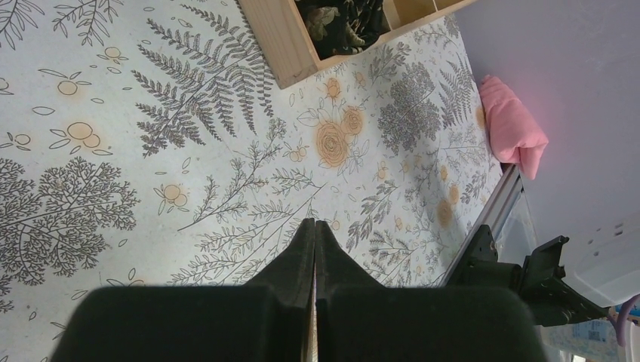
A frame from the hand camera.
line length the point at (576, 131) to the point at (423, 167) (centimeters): 34.2
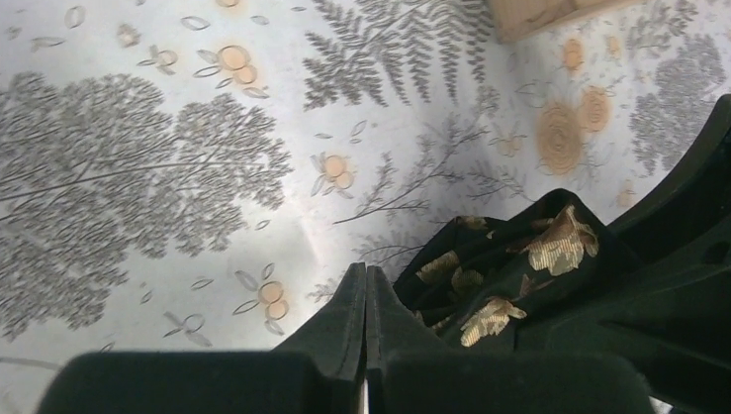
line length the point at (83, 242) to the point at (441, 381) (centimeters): 15.4
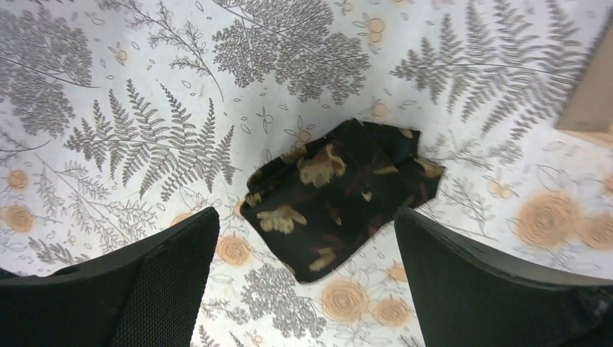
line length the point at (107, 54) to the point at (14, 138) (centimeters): 12.4
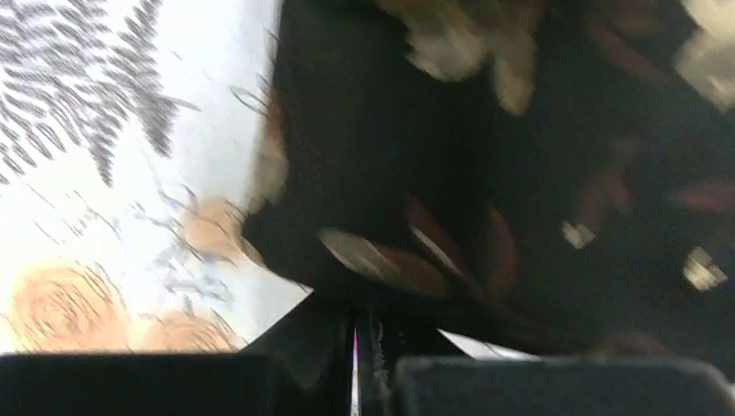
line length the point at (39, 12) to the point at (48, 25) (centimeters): 0.4
